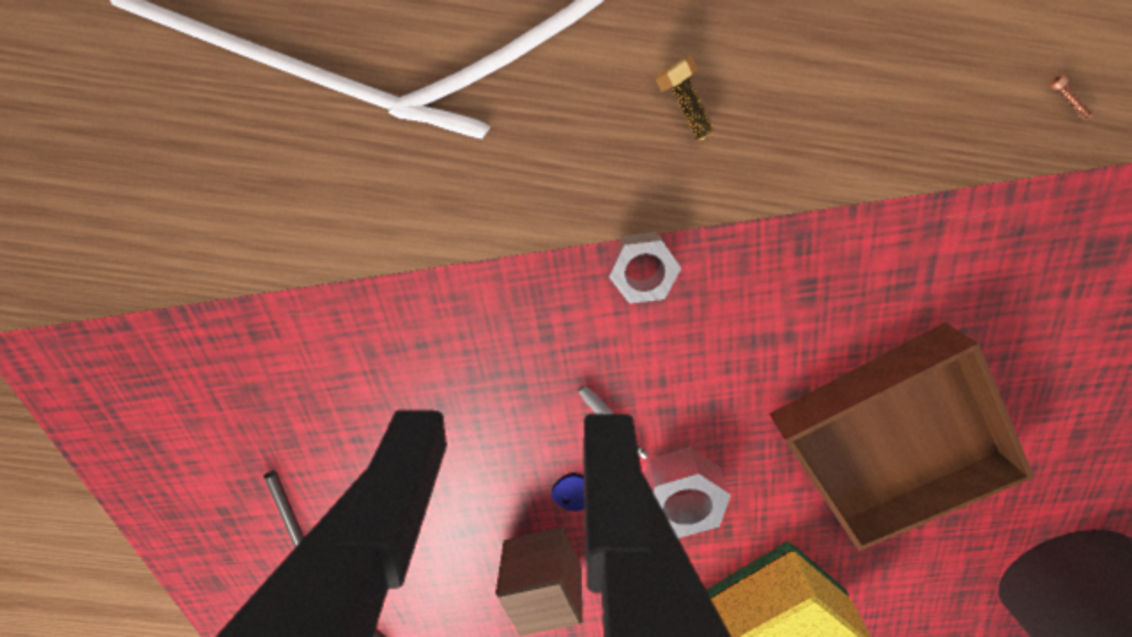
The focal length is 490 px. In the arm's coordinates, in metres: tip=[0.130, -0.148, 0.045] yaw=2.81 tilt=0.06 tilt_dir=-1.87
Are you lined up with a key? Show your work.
Key: pixel (570, 492)
Going straight down, the gripper lands at: (545, 247)
Gap right in the picture ≈ 0.014 m
Gap up in the picture ≈ -0.138 m
Picture right, in the arm's axes = (cos(yaw), sin(yaw)) = (cos(2.81), sin(2.81)) = (-0.946, 0.326)
Picture up, in the arm's axes = (-sin(yaw), cos(yaw)) = (-0.326, -0.946)
Move = gap right · picture right + gap up · picture up = 0.014 · (-0.946, 0.326) + (-0.138) · (-0.326, -0.946) = (0.032, 0.135) m
Goal = tip + move = (0.130, -0.148) + (0.032, 0.135) = (0.162, -0.013) m
Length of the move = √(0.032² + 0.135²) = 0.139 m
Lined up (within 0.02 m)? 0.139 ≥ 0.02, so no
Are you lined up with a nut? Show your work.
Nut: pixel (651, 283)
Going straight down, the gripper lands at: (545, 247)
Gap right in the picture ≈ 0.046 m
Gap up in the picture ≈ -0.013 m
Picture right, in the arm's axes = (cos(yaw), sin(yaw)) = (cos(2.81), sin(2.81)) = (-0.946, 0.326)
Picture up, in the arm's axes = (-sin(yaw), cos(yaw)) = (-0.326, -0.946)
Move = gap right · picture right + gap up · picture up = 0.046 · (-0.946, 0.326) + (-0.013) · (-0.326, -0.946) = (-0.039, 0.027) m
Goal = tip + move = (0.130, -0.148) + (-0.039, 0.027) = (0.091, -0.121) m
Length of the move = √((-0.039)² + 0.027²) = 0.047 m
Lined up (within 0.02 m)? 0.047 ≥ 0.02, so no
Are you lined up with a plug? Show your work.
Plug: pixel (602, 407)
Going straight down, the gripper lands at: (545, 247)
Gap right in the picture ≈ 0.027 m
Gap up in the picture ≈ -0.079 m
Picture right, in the arm's axes = (cos(yaw), sin(yaw)) = (cos(2.81), sin(2.81)) = (-0.946, 0.326)
Picture up, in the arm's axes = (-sin(yaw), cos(yaw)) = (-0.326, -0.946)
Move = gap right · picture right + gap up · picture up = 0.027 · (-0.946, 0.326) + (-0.079) · (-0.326, -0.946) = (0.000, 0.084) m
Goal = tip + move = (0.130, -0.148) + (0.000, 0.084) = (0.130, -0.064) m
Length of the move = √(0.000² + 0.084²) = 0.084 m
Lined up (within 0.02 m)? 0.084 ≥ 0.02, so no
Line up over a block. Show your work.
Block: pixel (540, 581)
Going straight down, the gripper lands at: (545, 247)
Gap right in the picture ≈ -0.002 m
Gap up in the picture ≈ -0.170 m
Picture right, in the arm's axes = (cos(yaw), sin(yaw)) = (cos(2.81), sin(2.81)) = (-0.946, 0.326)
Picture up, in the arm's axes = (-sin(yaw), cos(yaw)) = (-0.326, -0.946)
Move = gap right · picture right + gap up · picture up = -0.002 · (-0.946, 0.326) + (-0.170) · (-0.326, -0.946) = (0.057, 0.160) m
Goal = tip + move = (0.130, -0.148) + (0.057, 0.160) = (0.187, 0.012) m
Length of the move = √(0.057² + 0.160²) = 0.170 m
Lined up to begin with (within 0.02 m)? 0.170 ≥ 0.02, so no
